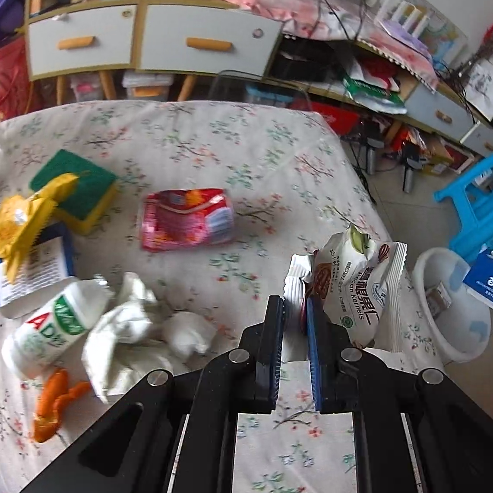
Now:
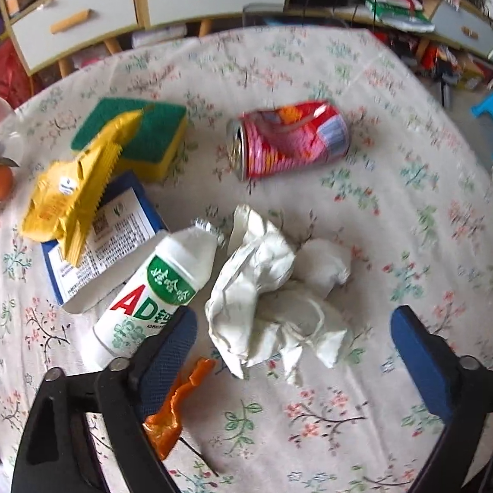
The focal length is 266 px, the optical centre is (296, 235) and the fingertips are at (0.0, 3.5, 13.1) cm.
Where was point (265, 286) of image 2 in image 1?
[123, 338]
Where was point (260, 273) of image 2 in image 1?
[122, 328]
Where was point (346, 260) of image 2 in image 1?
[207, 335]
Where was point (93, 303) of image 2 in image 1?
[20, 314]
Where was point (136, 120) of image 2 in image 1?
[74, 182]
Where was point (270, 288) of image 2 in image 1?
[126, 340]
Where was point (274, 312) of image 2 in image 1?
[135, 360]
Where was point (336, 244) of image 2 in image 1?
[204, 320]
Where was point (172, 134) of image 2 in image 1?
[98, 199]
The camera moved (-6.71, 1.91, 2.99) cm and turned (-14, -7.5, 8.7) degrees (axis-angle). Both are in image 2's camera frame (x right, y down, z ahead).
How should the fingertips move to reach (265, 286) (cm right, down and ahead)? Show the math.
Match in image 1: (123, 338)
Lens distortion: too large to triangulate
Depth ~ 13.9 cm
Right of the camera = (x - centre x) * depth / focal length = (265 - 296) * 13.9 / 266 = -1.6 cm
Down from the camera = (y - centre y) * depth / focal length = (286 - 235) * 13.9 / 266 = 2.7 cm
From the fingertips = (right, down, depth) - fingertips = (-1.6, 2.7, 13.9) - (0.0, 3.5, 13.1) = (-1.6, -0.8, 0.8) cm
If I closed now, would that point be between the fingertips? maybe
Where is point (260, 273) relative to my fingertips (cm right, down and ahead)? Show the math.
Match in image 1: (122, 328)
Lens distortion: too large to triangulate
Depth ~ 13.6 cm
Right of the camera = (x - centre x) * depth / focal length = (260 - 296) * 13.6 / 266 = -1.8 cm
Down from the camera = (y - centre y) * depth / focal length = (273 - 235) * 13.6 / 266 = 1.9 cm
From the fingertips = (right, down, depth) - fingertips = (-1.8, 1.9, 13.6) - (0.0, 3.5, 13.1) = (-1.8, -1.6, 0.5) cm
If I closed now, would that point be between the fingertips? maybe
